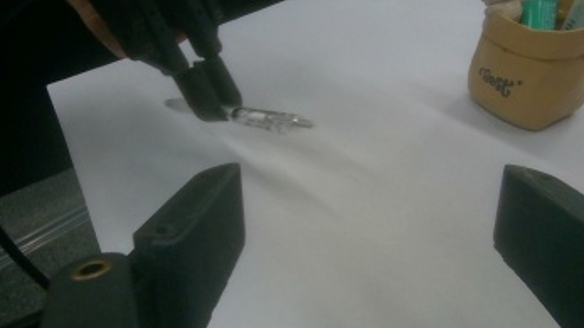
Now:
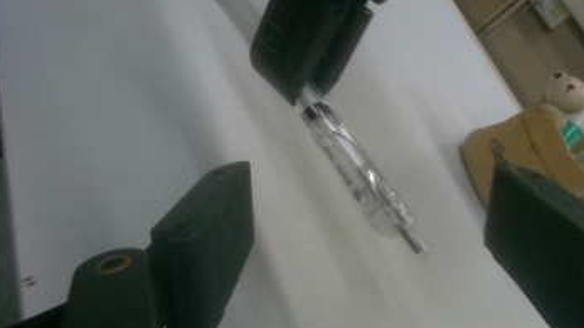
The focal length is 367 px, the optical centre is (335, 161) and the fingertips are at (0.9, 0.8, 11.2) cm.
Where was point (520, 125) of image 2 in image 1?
[487, 41]
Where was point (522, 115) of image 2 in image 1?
[483, 32]
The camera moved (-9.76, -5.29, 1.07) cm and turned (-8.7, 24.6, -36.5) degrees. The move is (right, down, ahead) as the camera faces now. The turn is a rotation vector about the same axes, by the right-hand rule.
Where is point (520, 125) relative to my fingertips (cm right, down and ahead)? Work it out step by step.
Match in image 1: (487, 41)
Lens distortion: small
Without the rotation = (487, 41) rotated by (8.7, -24.6, 36.5) degrees = (388, 58)
Disparity in x = 388 - 520 = -132 px
Pixels from centre = 388 - 335 = 53 px
Depth = (focal length * move right - pixels from centre * move ahead) / disparity = (367 * (-9.76) - 53 * 1.07) / (-132) = (-3581.92 - 56.71) / (-132) = -3638.63 / (-132) = 27.6 cm
Right of the camera ≈ 14.1 cm
Down from the camera ≈ -2.7 cm
Offset = (right, down, depth) - fingertips = (14.1, -2.7, 27.6) - (0.9, 0.8, 11.2) = (13.2, -3.5, 16.4) cm
Would closing now pinch that exact spot? no
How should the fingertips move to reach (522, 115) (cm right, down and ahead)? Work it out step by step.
Match in image 1: (483, 32)
Lens distortion: small
Without the rotation = (483, 32) rotated by (8.7, -24.6, 36.5) degrees = (390, 49)
Disparity in x = 390 - 522 = -132 px
Pixels from centre = 390 - 335 = 55 px
Depth = (focal length * move right - pixels from centre * move ahead) / disparity = (367 * (-9.76) - 55 * 1.07) / (-132) = (-3581.92 - 58.85) / (-132) = -3640.77 / (-132) = 27.6 cm
Right of the camera = (x - centre x) * depth / focal length = (522 - 335) * 27.6 / 367 = 14.1 cm
Down from the camera = (y - centre y) * depth / focal length = (115 - 161) * 27.6 / 367 = -3.5 cm
Offset = (right, down, depth) - fingertips = (14.1, -3.5, 27.6) - (0.9, 0.8, 11.2) = (13.2, -4.3, 16.4) cm
Would closing now pinch that exact spot? no
